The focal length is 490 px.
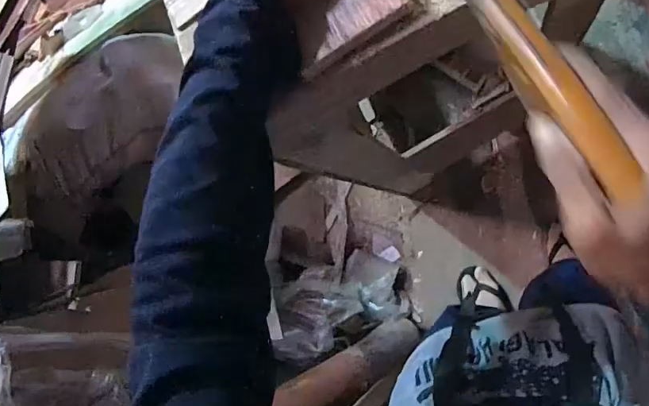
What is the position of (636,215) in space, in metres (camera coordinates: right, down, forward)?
(0.143, 0.010, 0.193)

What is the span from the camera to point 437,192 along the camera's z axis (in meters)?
1.301

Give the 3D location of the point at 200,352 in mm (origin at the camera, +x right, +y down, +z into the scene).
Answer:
(-77, 91, 282)

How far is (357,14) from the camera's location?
0.322 metres

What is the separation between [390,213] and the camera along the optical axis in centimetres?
133.8

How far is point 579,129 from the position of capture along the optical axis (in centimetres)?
21.0

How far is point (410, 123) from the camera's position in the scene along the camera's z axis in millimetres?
1310

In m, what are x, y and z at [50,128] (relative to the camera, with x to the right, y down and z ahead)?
(-0.743, -0.165, 1.146)

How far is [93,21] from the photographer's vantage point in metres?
1.238

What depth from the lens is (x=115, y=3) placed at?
123.7 centimetres

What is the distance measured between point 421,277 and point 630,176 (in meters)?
1.109

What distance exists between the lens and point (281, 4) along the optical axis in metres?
0.307

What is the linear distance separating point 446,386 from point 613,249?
295 mm

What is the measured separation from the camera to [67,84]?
3.761 feet
